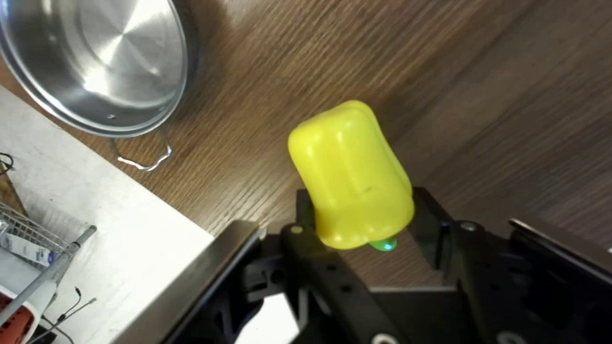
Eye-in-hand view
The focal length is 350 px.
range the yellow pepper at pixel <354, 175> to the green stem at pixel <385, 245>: 0.04 m
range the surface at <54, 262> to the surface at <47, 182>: 0.27 m
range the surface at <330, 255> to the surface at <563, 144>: 0.19 m
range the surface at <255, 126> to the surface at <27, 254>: 1.33 m
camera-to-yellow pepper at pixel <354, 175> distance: 0.15 m
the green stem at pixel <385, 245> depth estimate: 0.16 m
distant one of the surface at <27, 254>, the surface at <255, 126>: The surface at <27, 254>
